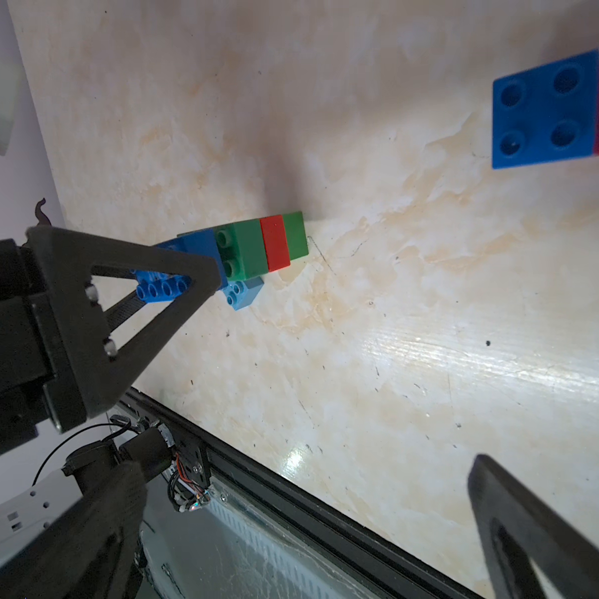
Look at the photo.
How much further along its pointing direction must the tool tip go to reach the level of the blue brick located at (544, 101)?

7.5 centimetres

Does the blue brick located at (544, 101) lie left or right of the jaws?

right

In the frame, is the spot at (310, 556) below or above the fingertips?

below

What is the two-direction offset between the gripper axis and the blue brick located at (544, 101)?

8.6 centimetres right; 9.0 centimetres up

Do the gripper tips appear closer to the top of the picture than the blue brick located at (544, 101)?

no

